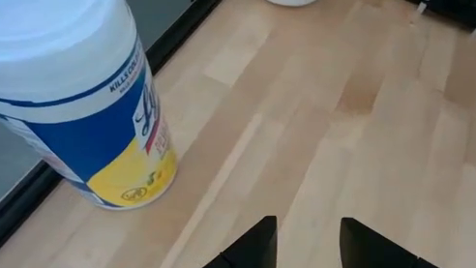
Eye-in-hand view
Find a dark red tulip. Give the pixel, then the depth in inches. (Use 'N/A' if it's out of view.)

N/A

